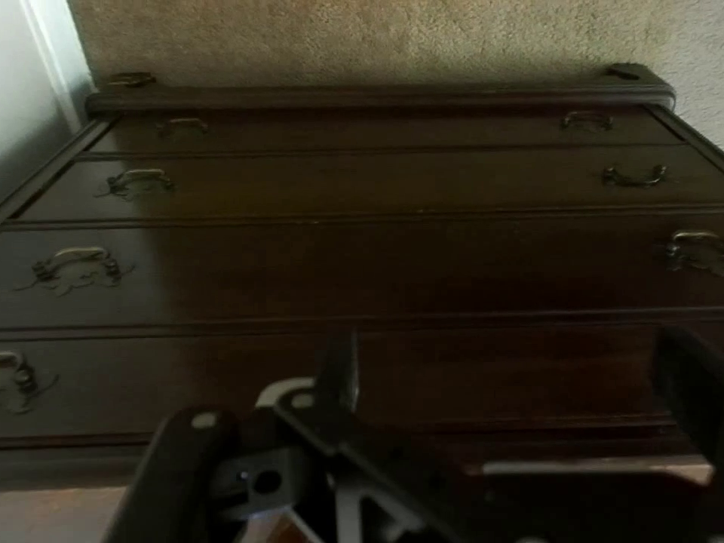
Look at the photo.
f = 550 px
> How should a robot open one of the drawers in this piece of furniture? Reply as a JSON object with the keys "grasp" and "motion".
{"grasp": "hold the curved metal pulls, ideally both at once", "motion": "pull slowly and evenly straight out from the front so the drawer doesn't jam"}
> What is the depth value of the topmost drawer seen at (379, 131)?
767 millimetres
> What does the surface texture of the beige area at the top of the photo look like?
It looks rough and finely bumpy, with a speckled, grainy texture.
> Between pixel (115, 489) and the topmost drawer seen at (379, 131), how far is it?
574 millimetres
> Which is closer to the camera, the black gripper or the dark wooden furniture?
The black gripper is in front of the dark wooden furniture, closer to the camera.
